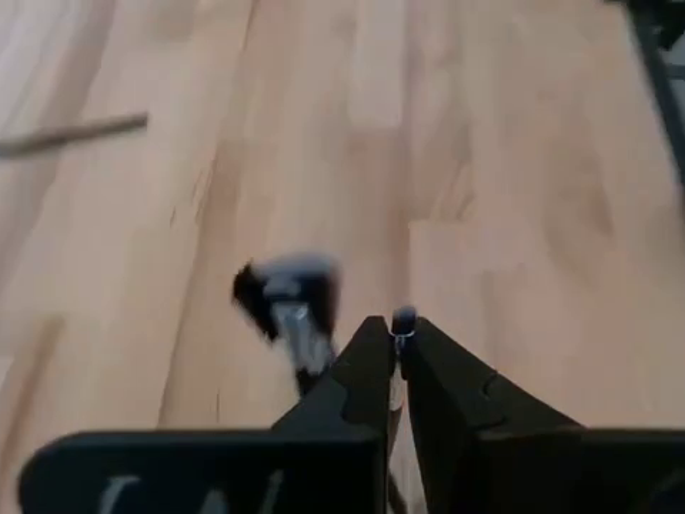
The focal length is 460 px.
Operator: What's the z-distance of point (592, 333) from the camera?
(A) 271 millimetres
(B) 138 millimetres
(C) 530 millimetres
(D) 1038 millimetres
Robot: A
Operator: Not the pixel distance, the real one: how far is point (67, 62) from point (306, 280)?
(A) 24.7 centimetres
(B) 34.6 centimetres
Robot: B
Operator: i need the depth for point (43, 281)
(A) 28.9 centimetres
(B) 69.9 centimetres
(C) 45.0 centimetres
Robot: A
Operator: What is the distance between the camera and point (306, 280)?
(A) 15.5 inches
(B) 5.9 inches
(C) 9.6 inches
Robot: B
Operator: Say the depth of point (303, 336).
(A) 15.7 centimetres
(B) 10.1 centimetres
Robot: A
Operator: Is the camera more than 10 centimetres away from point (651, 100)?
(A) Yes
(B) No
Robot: A
